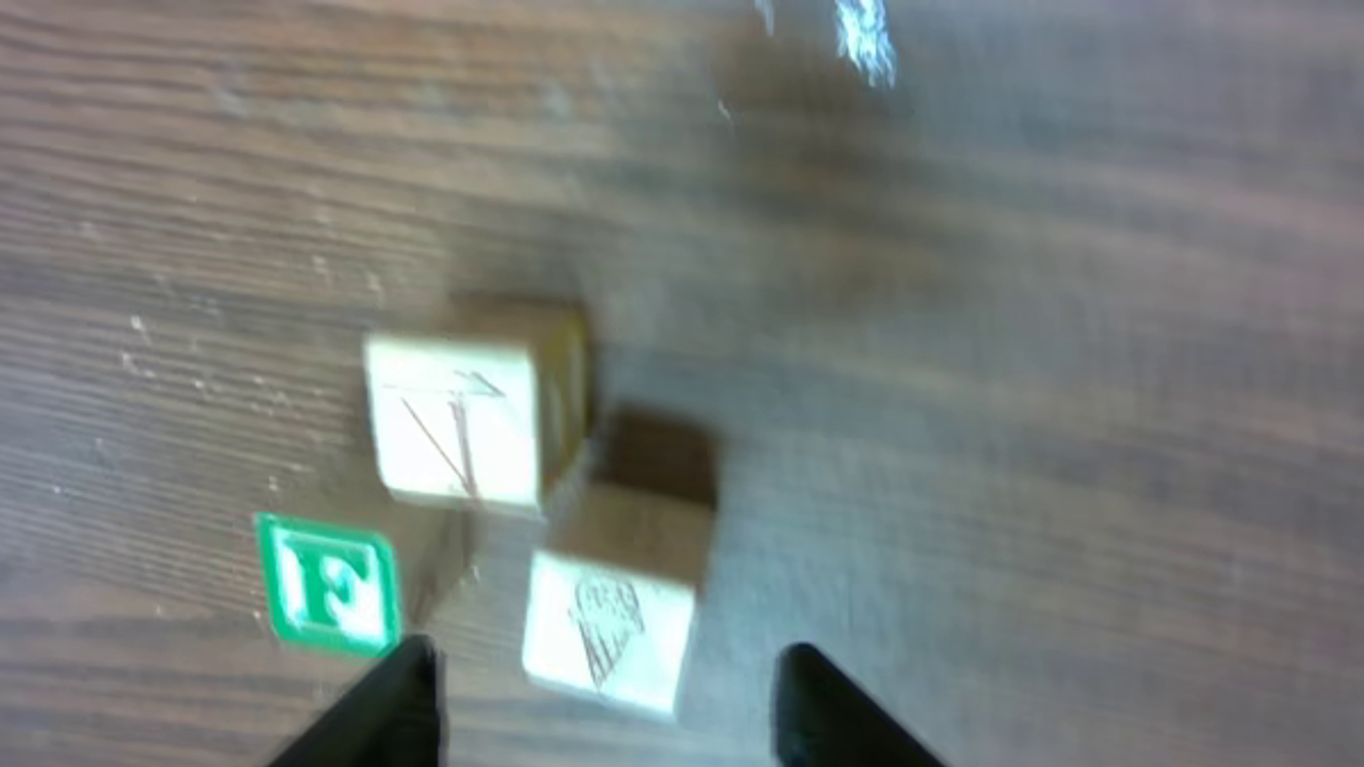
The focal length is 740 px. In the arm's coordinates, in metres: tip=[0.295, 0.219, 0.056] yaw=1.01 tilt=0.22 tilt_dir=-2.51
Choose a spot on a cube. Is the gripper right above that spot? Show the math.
Cube: pixel (621, 560)
Where the gripper would land: (690, 474)
Error right in the image ≈ -0.008 m
Error up in the image ≈ -0.005 m
Image right, in the arm's axes = (cos(yaw), sin(yaw)) = (cos(1.01), sin(1.01)) = (0.532, 0.847)
Image up, in the arm's axes = (-sin(yaw), cos(yaw)) = (-0.847, 0.532)
Move = error right × image right + error up × image up = -0.008 × (0.532, 0.847) + (-0.005) × (-0.847, 0.532) = (0.000, -0.009) m
Target = tip + move = (0.295, 0.219) + (0.000, -0.009) = (0.295, 0.210) m
Distance to move = √(0.000² + (-0.009)²) = 0.009 m
Lined up (within 0.02 m)? 0.009 < 0.02, so yes
